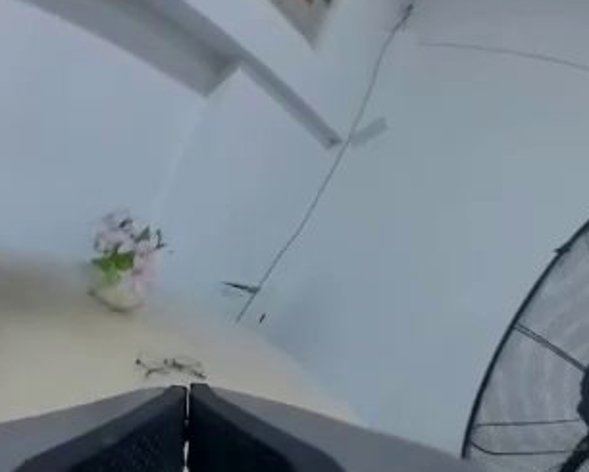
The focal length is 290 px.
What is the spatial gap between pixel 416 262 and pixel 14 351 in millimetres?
1310

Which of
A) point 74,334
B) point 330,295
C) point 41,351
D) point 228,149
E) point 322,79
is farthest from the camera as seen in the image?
point 330,295

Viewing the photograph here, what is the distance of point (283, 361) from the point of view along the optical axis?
668mm

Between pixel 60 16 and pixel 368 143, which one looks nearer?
pixel 60 16

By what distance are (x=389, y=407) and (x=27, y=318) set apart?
1.29 meters

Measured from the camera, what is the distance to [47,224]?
2.189ft

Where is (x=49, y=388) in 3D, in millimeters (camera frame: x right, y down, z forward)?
(-266, 179, 227)

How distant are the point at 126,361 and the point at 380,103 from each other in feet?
5.06

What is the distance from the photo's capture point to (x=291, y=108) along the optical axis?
116.6 cm

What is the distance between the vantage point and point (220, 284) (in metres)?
1.22

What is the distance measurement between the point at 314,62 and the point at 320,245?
80.9 cm

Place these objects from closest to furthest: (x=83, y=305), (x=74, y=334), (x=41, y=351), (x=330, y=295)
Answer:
(x=41, y=351)
(x=74, y=334)
(x=83, y=305)
(x=330, y=295)

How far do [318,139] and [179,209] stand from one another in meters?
0.75

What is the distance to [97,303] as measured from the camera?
451mm

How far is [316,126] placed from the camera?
1.31m

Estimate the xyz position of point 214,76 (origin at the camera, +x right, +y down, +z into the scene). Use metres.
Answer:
(-0.254, -0.577, 0.950)

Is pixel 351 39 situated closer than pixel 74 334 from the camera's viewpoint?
No

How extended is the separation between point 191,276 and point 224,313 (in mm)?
313

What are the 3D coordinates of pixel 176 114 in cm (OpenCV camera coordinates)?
(-37.9, -42.2, 89.5)

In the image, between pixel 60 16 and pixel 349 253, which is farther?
pixel 349 253

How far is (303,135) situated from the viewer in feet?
4.20

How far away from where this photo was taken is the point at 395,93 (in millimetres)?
1424

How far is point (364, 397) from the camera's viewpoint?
47.11 inches
